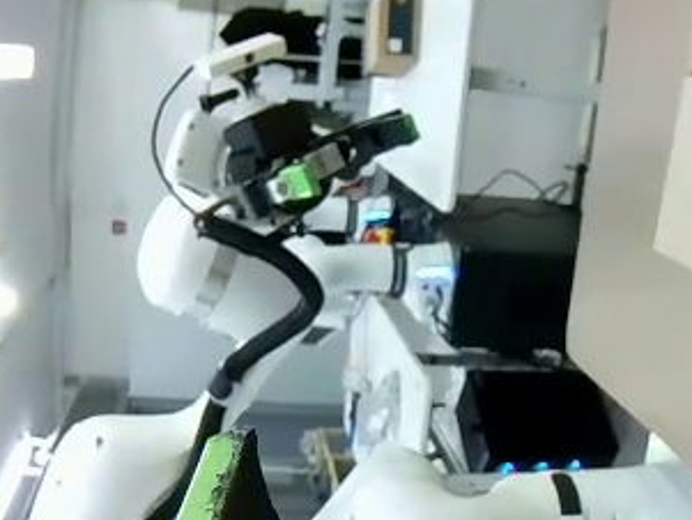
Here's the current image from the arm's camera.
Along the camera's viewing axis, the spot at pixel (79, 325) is 19.5 feet out.
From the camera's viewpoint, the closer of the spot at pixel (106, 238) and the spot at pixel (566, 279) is the spot at pixel (566, 279).
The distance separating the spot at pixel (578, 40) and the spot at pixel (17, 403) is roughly 13.0 feet.
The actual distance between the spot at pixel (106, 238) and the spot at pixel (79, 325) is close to 2.2 feet.
